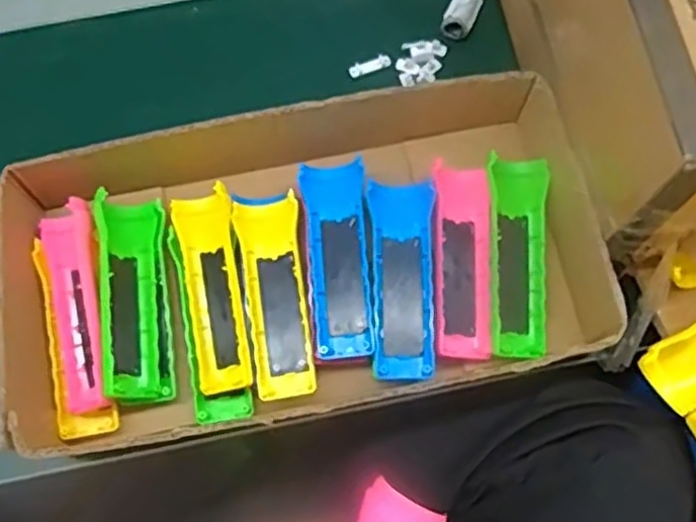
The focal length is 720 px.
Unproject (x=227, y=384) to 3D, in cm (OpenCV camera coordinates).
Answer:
(-9.0, 9.2, 53.3)

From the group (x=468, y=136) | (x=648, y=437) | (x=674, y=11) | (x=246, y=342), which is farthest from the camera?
(x=468, y=136)

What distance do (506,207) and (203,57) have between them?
0.318m

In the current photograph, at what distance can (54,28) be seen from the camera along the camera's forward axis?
2.163 feet

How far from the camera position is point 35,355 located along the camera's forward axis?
1.714ft

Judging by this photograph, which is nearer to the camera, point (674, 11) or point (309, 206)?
point (674, 11)

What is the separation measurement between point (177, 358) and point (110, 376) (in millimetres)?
59

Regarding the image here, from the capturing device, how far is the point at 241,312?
0.540 metres

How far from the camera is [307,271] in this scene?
1.810 ft

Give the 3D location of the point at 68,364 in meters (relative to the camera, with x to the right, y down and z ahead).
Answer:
(-0.213, 0.079, 0.546)

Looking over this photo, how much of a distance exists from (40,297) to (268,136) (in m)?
0.213

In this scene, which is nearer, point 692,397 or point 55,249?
point 692,397

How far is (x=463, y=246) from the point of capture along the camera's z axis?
58.0 cm

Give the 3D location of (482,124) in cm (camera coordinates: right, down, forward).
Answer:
(11.3, -11.5, 61.3)

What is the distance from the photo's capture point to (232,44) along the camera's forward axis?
0.682 m

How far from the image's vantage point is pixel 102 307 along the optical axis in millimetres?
517

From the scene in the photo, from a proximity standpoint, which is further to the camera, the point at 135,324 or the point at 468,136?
the point at 468,136

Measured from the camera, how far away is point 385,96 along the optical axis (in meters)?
0.554

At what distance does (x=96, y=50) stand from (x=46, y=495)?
0.933 meters

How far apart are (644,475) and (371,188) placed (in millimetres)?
282

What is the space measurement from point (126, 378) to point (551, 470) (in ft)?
1.019

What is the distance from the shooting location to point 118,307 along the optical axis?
1.817 feet

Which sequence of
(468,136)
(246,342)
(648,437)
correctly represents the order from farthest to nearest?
(468,136)
(246,342)
(648,437)
